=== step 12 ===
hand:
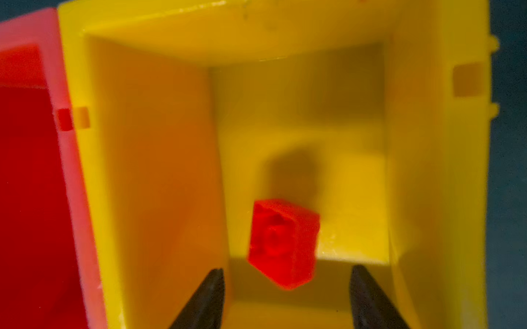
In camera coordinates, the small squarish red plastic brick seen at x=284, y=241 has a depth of 12.1 cm.
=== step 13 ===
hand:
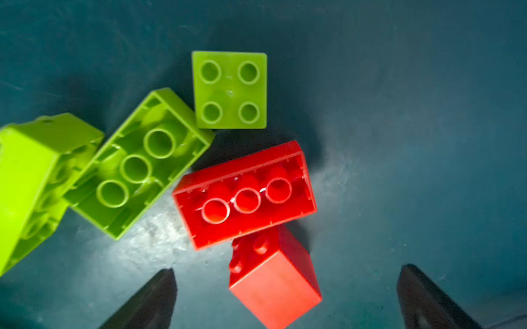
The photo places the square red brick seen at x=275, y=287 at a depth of 12.7 cm.
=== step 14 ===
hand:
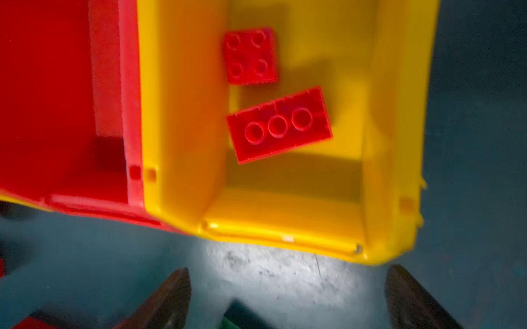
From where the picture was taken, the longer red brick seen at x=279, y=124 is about 15.2 cm away.
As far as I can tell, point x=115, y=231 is 23.7 cm from the camera.
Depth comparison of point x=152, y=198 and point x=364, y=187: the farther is point x=364, y=187.
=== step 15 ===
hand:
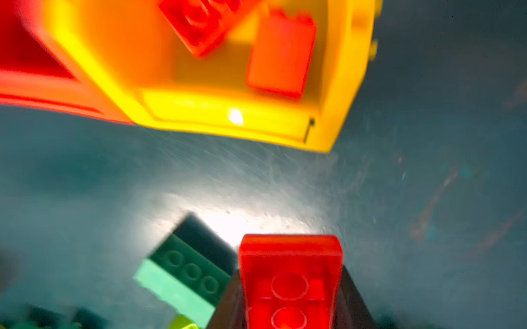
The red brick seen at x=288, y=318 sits 8.7 cm from the camera.
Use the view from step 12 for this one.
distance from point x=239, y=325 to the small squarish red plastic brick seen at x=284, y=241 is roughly 6.1 cm
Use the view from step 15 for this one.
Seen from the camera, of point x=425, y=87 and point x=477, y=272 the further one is point x=477, y=272.
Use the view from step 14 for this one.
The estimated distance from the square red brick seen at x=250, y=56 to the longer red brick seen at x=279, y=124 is 4.3 cm.
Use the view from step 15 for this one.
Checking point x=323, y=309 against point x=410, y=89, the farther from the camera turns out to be point x=410, y=89.
